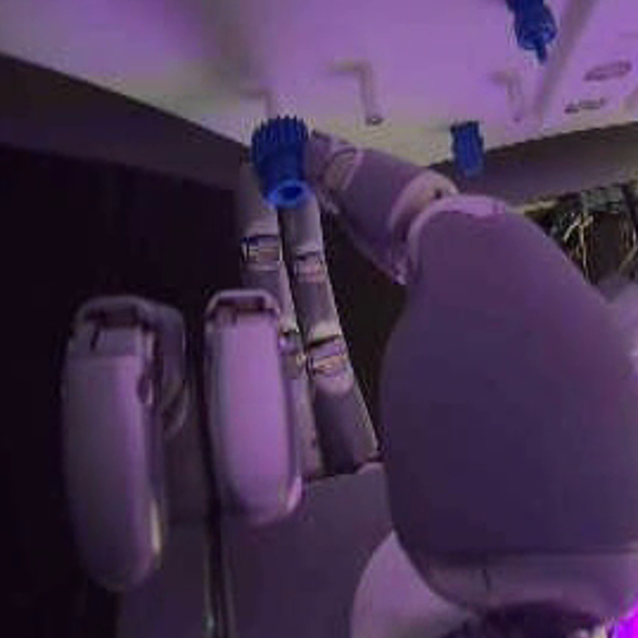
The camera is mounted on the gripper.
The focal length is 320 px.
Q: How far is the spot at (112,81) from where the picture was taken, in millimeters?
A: About 94 millimeters.
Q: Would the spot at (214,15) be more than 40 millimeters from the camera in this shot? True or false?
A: True.
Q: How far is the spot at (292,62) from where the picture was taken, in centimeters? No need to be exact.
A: About 11 centimeters.
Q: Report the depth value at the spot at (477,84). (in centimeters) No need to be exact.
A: About 13 centimeters.
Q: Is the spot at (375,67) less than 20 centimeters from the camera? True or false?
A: True.
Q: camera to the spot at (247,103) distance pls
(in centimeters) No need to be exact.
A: About 13 centimeters.
